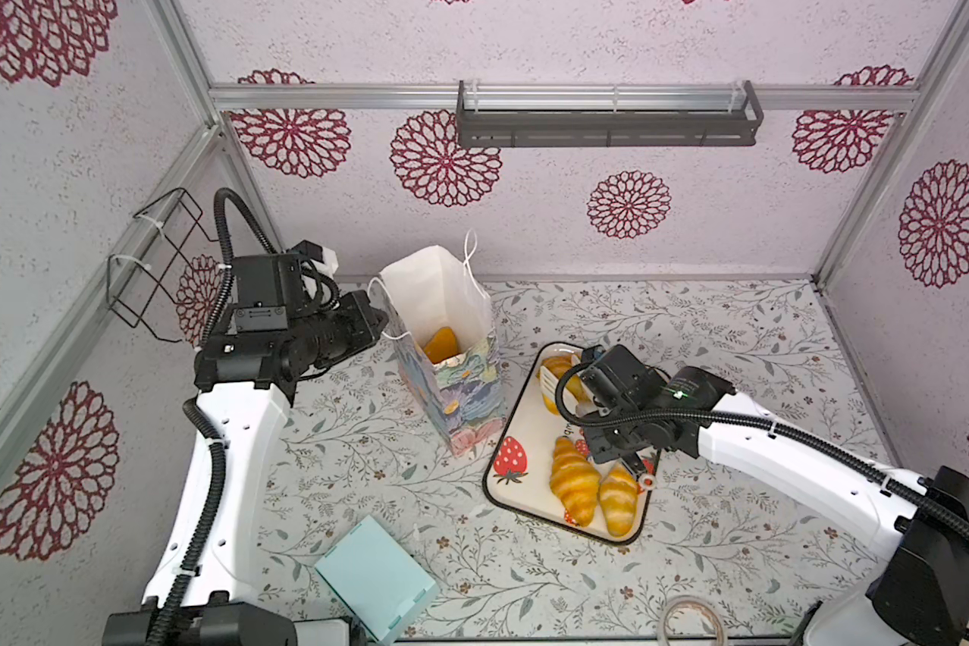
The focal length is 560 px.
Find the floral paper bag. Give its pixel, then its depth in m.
(435, 303), 1.017 m
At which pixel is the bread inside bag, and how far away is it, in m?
(444, 343), 1.042 m
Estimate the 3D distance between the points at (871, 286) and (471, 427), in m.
0.84
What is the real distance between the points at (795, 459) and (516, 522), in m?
0.52
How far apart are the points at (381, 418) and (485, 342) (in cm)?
32.5
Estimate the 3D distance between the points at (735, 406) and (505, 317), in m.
0.69
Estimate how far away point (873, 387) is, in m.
1.12
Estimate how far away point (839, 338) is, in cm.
119.7
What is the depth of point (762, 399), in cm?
105.3
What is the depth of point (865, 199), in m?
1.10
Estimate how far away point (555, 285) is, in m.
1.24
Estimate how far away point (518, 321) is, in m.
1.17
